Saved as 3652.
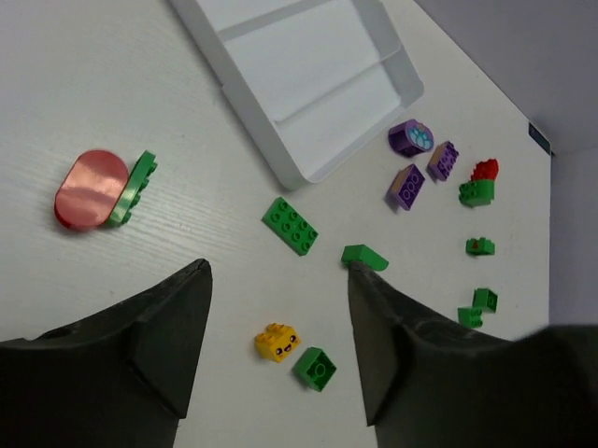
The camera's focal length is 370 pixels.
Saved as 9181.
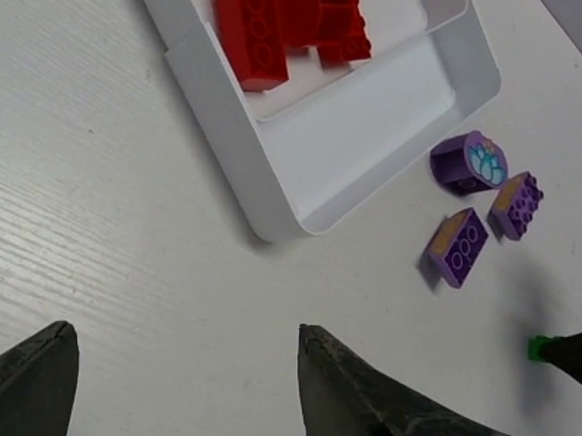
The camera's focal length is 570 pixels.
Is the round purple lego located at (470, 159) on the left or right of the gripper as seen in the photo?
right
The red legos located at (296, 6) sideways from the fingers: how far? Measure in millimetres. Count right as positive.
60
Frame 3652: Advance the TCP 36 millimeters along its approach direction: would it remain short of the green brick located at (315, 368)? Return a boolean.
True
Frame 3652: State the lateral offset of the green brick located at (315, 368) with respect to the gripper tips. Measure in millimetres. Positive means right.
29
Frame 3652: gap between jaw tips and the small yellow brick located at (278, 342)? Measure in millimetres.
221
